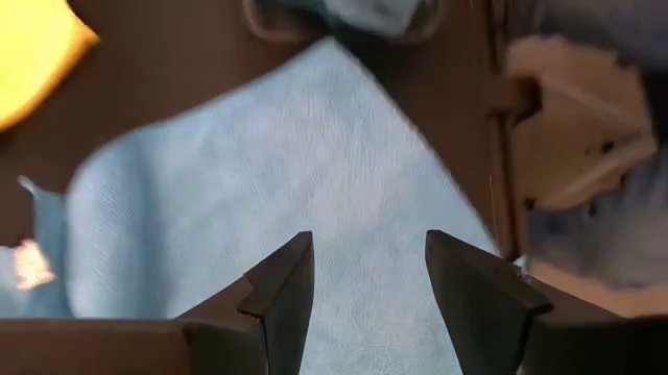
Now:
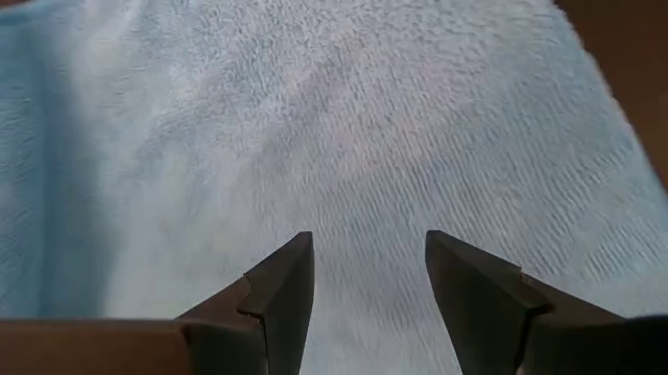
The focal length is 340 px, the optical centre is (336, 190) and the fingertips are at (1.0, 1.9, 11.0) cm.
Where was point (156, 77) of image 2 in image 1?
[211, 176]
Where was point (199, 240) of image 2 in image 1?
[232, 273]
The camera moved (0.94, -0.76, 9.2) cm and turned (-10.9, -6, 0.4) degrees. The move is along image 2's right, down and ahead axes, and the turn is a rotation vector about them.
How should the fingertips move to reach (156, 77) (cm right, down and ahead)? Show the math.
In image 1: (211, 176)
Lens distortion: small
Without the rotation = (211, 176) rotated by (10.9, 6, -0.4) degrees = (247, 112)
Parallax in x = 247 - 156 = 91 px
Pixels from centre = 247 - 336 = -89 px
Depth = (focal length * move right - pixels from centre * move ahead) / parallax = (340 * 0.94 - (-89) * 9.2) / 91 = (319.6 - (-818.8)) / 91 = 1138.4 / 91 = 12.5 cm
Right of the camera = (x - centre x) * depth / focal length = (156 - 336) * 12.5 / 340 = -6.6 cm
Down from the camera = (y - centre y) * depth / focal length = (77 - 190) * 12.5 / 340 = -4.2 cm
Offset = (right, down, depth) - fingertips = (-6.6, -4.2, 12.5) - (1.0, 1.9, 11.0) = (-7.6, -6.1, 1.5) cm
Between the fingers? no
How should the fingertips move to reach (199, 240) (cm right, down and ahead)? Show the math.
In image 1: (232, 273)
Lens distortion: small
Without the rotation = (232, 273) rotated by (10.9, 6, -0.4) degrees = (273, 206)
Parallax in x = 273 - 199 = 74 px
Pixels from centre = 273 - 336 = -63 px
Depth = (focal length * move right - pixels from centre * move ahead) / parallax = (340 * 0.94 - (-63) * 9.2) / 74 = (319.6 - (-579.6)) / 74 = 899.2 / 74 = 12.2 cm
Right of the camera = (x - centre x) * depth / focal length = (199 - 336) * 12.2 / 340 = -4.9 cm
Down from the camera = (y - centre y) * depth / focal length = (240 - 190) * 12.2 / 340 = 1.8 cm
Offset = (right, down, depth) - fingertips = (-4.9, 1.8, 12.2) - (1.0, 1.9, 11.0) = (-5.9, -0.1, 1.2) cm
Between the fingers? no
